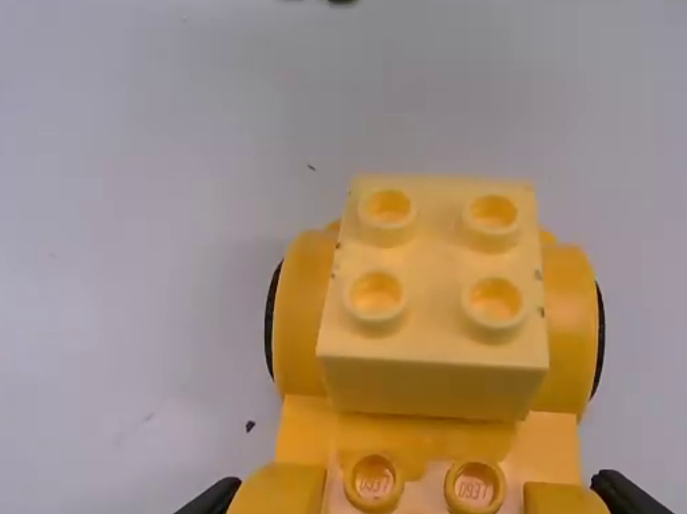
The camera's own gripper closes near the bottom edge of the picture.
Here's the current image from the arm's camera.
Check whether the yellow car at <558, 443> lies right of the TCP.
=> yes
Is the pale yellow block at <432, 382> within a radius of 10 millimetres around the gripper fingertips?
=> no
